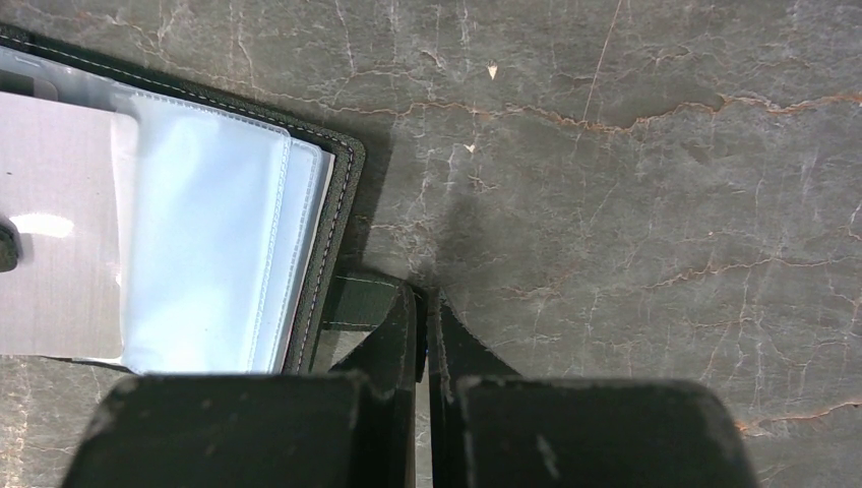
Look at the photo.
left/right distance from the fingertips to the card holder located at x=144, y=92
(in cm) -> 8.0 cm left
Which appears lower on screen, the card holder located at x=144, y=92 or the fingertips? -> The fingertips
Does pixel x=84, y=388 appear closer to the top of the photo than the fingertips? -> No
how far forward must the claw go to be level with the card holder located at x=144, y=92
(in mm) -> About 32 mm
